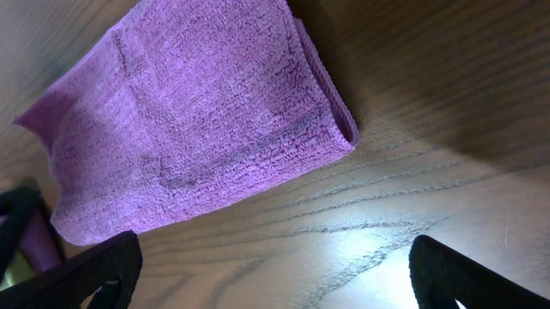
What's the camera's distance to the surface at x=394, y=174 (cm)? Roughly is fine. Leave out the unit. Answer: 14
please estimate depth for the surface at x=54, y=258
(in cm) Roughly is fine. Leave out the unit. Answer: 34
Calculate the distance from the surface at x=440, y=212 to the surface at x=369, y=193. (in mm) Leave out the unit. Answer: 35
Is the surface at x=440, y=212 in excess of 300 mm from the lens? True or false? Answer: False.
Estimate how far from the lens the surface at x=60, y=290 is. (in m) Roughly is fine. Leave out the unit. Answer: 0.06
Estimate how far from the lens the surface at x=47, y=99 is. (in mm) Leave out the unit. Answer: 250
